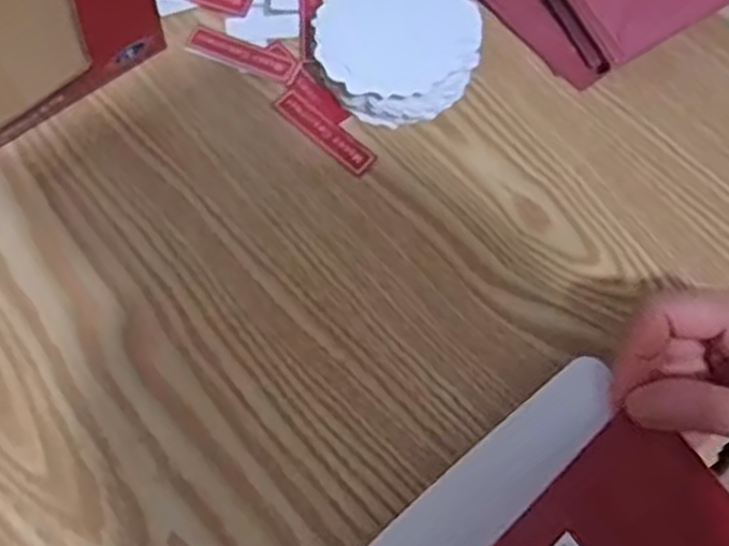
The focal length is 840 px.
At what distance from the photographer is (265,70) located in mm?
412

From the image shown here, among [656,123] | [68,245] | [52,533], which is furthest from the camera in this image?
[656,123]

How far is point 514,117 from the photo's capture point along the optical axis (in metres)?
0.410

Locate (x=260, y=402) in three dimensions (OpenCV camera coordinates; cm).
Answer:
(-4.4, 5.4, 35.0)

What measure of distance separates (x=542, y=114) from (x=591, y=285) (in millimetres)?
91

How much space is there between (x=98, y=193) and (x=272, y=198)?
0.080 metres

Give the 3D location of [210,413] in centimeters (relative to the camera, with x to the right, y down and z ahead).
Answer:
(-6.4, 5.7, 34.6)

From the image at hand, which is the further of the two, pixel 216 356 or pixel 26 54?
pixel 26 54

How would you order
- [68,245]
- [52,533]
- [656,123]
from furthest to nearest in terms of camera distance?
[656,123] → [68,245] → [52,533]

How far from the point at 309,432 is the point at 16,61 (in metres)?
0.225

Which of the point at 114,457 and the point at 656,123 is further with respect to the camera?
the point at 656,123

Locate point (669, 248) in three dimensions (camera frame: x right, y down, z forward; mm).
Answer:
(139, -12, 386)

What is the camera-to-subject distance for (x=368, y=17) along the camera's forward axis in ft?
1.277

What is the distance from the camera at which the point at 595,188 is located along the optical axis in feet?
1.298

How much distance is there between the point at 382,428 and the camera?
13.71 inches

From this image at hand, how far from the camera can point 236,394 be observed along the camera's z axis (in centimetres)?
35.0

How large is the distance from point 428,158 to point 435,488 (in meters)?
0.161

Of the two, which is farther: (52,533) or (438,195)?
(438,195)

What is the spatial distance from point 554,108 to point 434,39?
0.071m

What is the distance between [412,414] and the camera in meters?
0.351

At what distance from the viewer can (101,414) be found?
344 mm

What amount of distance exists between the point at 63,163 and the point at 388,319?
0.552ft

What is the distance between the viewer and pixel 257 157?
395 millimetres
